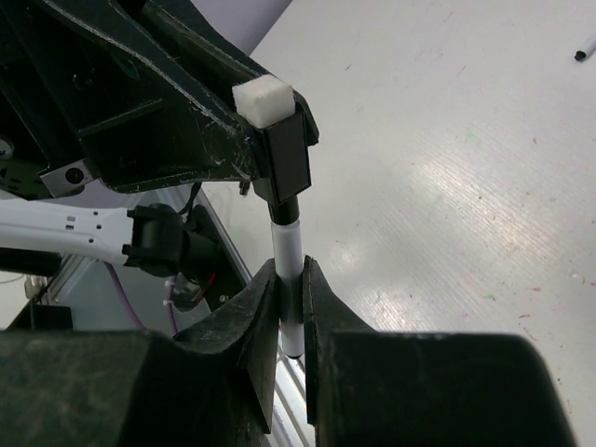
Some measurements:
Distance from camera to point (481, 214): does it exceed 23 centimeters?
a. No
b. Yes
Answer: b
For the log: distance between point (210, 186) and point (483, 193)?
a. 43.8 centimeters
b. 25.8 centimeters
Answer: a
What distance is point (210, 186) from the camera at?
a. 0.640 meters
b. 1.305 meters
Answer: a
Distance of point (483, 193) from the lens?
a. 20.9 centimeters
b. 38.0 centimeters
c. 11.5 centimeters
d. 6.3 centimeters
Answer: b
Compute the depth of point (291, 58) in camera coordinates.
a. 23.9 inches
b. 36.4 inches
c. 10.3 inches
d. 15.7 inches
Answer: a
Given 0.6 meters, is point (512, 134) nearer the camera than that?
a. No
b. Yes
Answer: b
